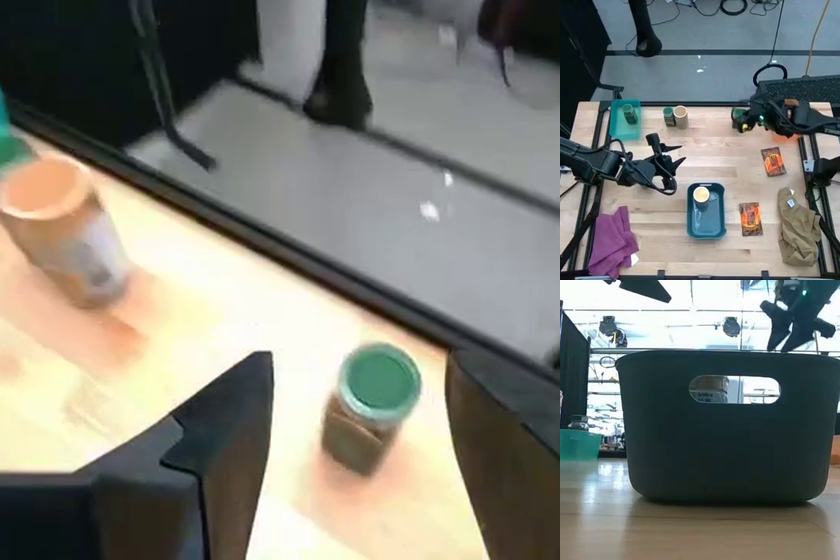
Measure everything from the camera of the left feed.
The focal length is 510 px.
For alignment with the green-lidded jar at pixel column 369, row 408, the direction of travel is right.
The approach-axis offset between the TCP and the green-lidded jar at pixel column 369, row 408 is 12.3 centimeters.
